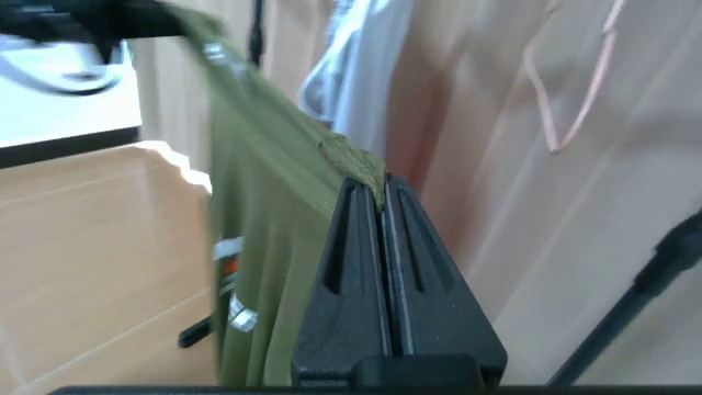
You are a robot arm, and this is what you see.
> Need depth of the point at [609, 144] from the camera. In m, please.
around 0.568 metres
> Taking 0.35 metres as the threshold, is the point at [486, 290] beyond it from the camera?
yes
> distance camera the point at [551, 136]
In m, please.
around 0.611 metres
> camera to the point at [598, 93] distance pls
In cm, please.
around 55.4 centimetres
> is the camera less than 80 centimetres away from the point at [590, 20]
yes
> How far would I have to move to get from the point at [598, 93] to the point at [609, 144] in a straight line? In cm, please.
around 8.2 centimetres
